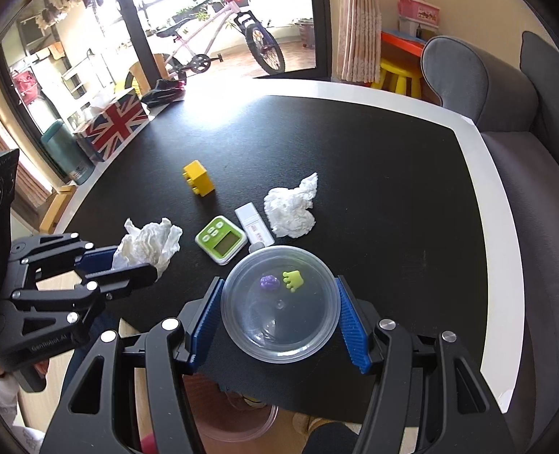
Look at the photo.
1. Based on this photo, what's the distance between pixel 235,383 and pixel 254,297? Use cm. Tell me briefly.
10.6 centimetres or so.
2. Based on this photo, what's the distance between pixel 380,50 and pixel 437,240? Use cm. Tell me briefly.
123.6 centimetres or so.
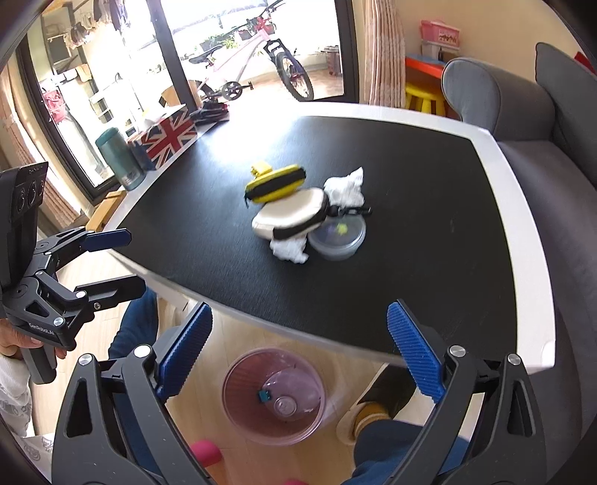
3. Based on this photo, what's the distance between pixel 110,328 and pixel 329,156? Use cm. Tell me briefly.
109.5 centimetres or so.
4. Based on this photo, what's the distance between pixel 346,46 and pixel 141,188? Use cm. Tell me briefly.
145.9 centimetres or so.
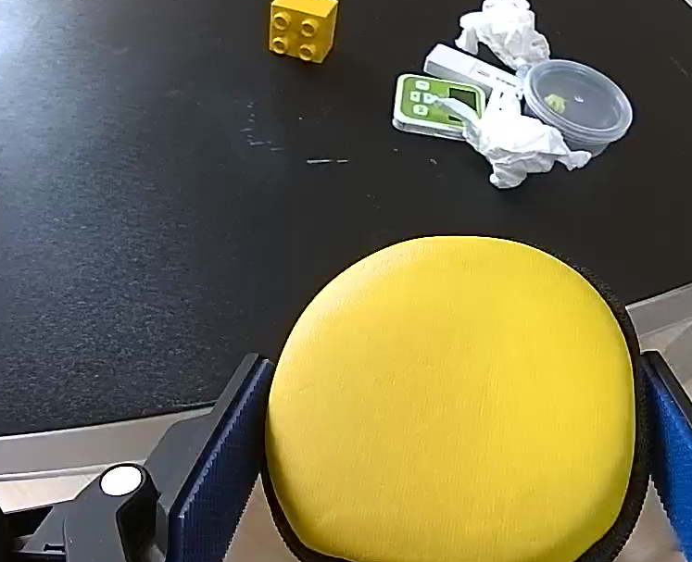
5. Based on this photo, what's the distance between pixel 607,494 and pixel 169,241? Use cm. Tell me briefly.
19.3 centimetres or so.
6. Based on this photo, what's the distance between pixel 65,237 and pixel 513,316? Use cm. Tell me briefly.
19.8 centimetres or so.
